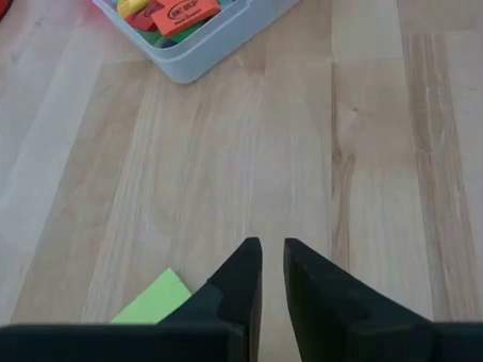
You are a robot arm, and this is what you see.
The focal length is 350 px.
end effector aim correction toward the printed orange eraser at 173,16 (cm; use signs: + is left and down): (6, -9)
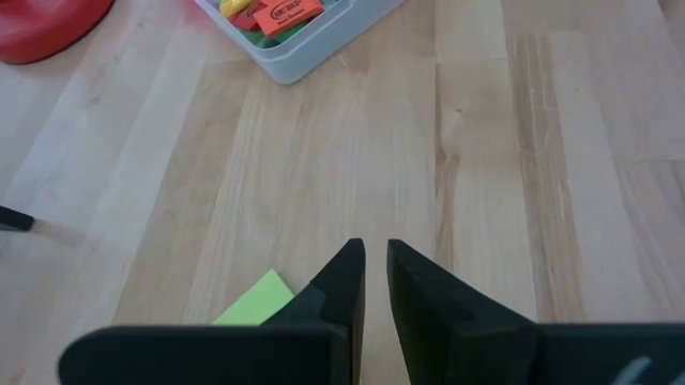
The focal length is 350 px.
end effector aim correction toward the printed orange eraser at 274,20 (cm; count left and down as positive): (6, -9)
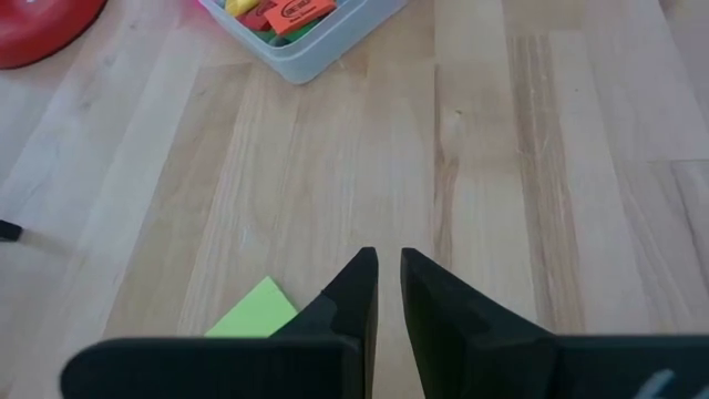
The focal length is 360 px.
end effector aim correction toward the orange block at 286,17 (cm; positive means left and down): (6, -9)
